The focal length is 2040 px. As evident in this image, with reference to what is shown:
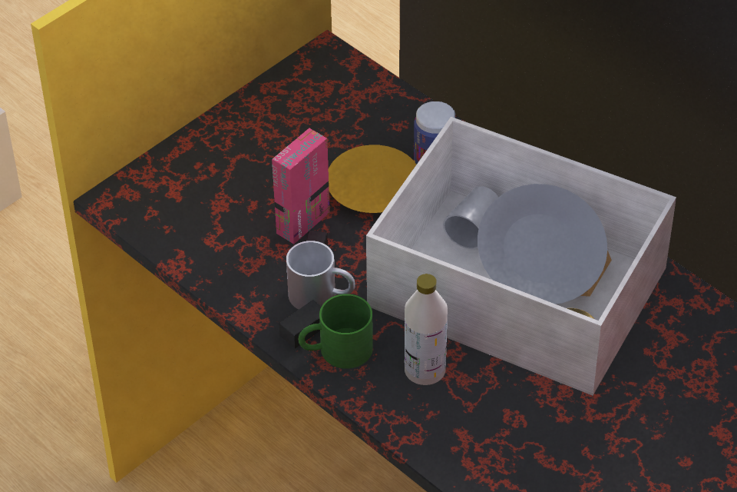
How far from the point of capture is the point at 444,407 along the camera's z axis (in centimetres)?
318.9

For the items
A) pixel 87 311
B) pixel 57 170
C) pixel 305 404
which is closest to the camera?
pixel 57 170

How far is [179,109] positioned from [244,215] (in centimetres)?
24.8

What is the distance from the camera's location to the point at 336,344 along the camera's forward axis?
3.201 m

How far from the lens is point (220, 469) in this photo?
161.84 inches

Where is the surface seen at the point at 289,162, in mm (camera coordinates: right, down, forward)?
(-128, -135, 3301)

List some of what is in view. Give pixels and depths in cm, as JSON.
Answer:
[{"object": "box", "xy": [299, 323], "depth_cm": 326.4}, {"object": "mug", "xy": [313, 274], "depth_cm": 336.5}]

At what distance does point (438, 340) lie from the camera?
10.329 feet

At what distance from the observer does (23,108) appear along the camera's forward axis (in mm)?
4817

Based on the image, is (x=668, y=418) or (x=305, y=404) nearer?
(x=668, y=418)

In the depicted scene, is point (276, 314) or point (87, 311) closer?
point (276, 314)

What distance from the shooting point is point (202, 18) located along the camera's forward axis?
11.439ft

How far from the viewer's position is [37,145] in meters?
4.734

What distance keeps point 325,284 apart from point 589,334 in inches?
17.69

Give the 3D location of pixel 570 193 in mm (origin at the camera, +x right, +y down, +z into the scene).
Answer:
(327, -85, 3309)

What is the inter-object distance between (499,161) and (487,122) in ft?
1.894

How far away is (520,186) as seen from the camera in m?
3.307

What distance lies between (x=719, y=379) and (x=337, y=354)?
0.604m
